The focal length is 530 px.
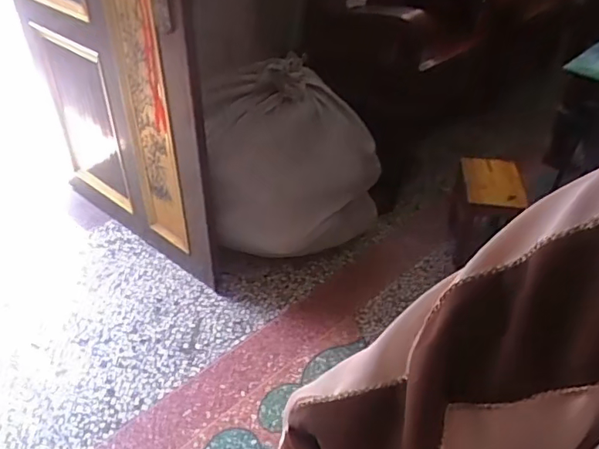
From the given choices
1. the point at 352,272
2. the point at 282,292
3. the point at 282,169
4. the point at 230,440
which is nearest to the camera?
the point at 230,440

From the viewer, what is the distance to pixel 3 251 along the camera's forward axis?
6.553 ft

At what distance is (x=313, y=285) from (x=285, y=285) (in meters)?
0.10

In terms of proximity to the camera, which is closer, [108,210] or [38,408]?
[38,408]

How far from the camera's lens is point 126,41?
136.4 centimetres

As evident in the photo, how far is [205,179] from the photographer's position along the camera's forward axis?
5.241 ft

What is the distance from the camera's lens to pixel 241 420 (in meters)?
1.40

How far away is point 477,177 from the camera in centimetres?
184.6

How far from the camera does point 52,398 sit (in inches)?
55.83

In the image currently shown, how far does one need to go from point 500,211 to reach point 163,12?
1221 millimetres

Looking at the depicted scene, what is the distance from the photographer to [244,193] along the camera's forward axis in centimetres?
164.8

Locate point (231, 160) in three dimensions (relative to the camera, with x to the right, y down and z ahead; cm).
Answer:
(-19.9, -18.8, 155.5)

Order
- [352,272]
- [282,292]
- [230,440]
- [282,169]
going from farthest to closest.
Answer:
[352,272] > [282,292] > [282,169] > [230,440]

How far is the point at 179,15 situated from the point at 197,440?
1.06 meters

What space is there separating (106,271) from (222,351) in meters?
0.55

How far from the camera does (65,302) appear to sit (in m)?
1.70

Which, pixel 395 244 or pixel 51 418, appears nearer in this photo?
pixel 51 418

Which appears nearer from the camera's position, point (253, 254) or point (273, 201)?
point (273, 201)

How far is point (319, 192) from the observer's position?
1.73 meters

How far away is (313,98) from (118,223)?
2.875 feet

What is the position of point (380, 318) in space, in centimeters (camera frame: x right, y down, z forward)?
(25.0, 29.2, 167.4)

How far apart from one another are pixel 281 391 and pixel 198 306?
42.2cm

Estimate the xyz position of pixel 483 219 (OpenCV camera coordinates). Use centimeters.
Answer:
(60.2, -1.7, 178.8)
